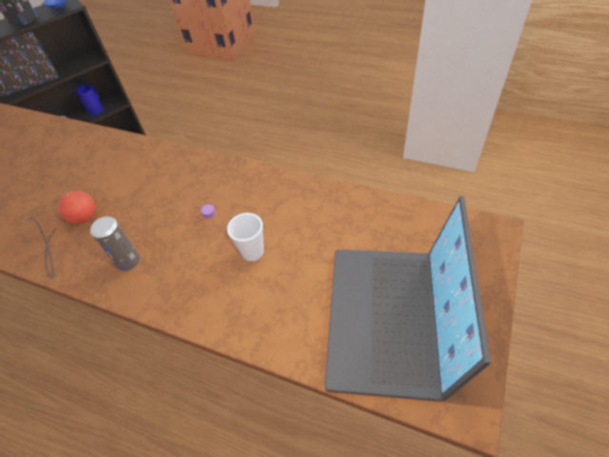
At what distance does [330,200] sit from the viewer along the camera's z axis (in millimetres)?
1024

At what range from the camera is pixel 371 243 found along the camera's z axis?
938 mm

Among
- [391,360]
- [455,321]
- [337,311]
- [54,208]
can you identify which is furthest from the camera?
[54,208]

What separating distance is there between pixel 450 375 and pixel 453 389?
24 millimetres

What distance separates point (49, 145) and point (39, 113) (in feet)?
0.601

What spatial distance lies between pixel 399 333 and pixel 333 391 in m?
0.163

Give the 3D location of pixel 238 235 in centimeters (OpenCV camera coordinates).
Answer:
(-14.5, 1.6, 92.3)

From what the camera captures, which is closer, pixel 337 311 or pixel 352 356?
pixel 352 356

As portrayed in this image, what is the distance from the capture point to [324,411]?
1.544 metres

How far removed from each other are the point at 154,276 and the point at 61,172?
488mm

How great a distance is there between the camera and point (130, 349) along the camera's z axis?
175.2 cm

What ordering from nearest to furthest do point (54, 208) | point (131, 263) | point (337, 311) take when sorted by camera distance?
point (337, 311)
point (131, 263)
point (54, 208)

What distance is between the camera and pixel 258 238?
87.5 centimetres

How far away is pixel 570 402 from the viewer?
149.9cm

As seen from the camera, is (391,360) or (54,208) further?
(54,208)

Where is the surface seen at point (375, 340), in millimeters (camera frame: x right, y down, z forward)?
(132, 208, 787)

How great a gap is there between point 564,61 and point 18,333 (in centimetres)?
291.2

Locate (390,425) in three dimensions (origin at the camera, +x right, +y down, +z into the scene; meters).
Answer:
(0.306, 0.698, 1.499)

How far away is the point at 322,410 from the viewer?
1546mm

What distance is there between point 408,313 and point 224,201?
0.520 m

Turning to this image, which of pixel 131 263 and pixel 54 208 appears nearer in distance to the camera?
pixel 131 263

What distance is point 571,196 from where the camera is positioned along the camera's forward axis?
2.062 m

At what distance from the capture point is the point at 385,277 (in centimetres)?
86.7
